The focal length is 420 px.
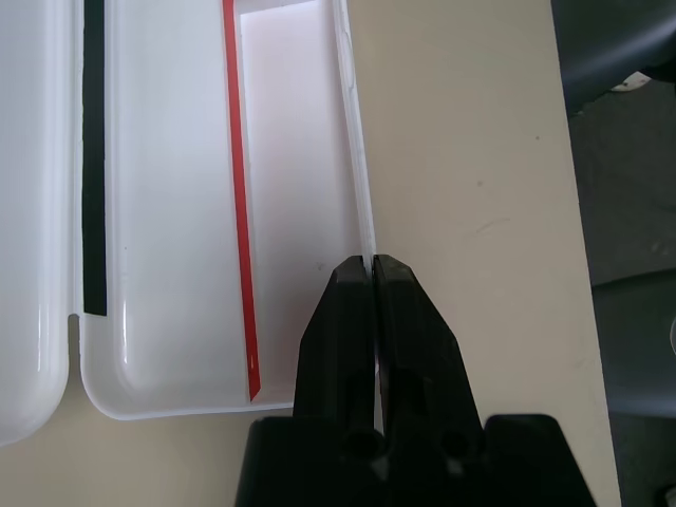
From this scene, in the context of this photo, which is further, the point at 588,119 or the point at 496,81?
the point at 588,119

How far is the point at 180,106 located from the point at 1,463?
128 millimetres

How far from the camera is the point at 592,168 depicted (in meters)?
0.906

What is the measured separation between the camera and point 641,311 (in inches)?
10.25

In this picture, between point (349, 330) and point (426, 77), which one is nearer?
point (349, 330)

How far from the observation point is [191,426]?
4.95 inches

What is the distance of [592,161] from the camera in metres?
0.909

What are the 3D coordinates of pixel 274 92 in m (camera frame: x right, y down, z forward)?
(-0.023, -0.058, 0.147)

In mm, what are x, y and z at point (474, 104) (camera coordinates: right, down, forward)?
(47, -52, 142)

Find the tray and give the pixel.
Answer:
(356,180)

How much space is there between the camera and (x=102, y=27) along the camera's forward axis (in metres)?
0.144

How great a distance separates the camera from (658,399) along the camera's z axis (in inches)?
10.02

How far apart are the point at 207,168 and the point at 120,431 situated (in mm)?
87

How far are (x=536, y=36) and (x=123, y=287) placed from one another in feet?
0.526

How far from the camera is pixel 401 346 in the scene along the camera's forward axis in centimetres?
8.1

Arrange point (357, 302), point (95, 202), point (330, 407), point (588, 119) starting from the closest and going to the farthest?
point (330, 407) < point (357, 302) < point (95, 202) < point (588, 119)

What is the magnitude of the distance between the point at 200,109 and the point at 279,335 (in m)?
0.082

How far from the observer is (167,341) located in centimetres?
12.3
